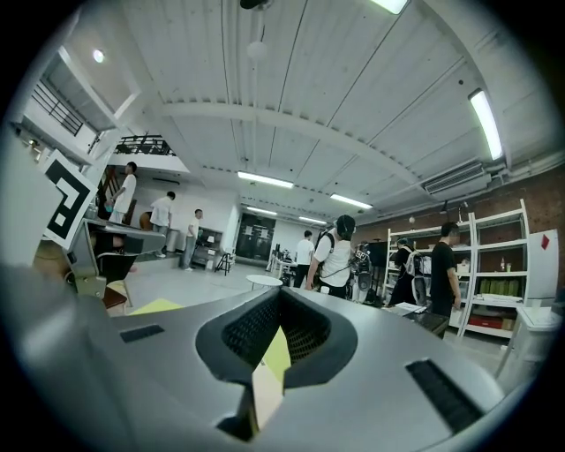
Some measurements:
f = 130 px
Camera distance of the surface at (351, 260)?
1.42 m
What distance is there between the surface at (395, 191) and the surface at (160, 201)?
5.81 m
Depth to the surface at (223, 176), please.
3.63 m
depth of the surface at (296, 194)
4.14 m
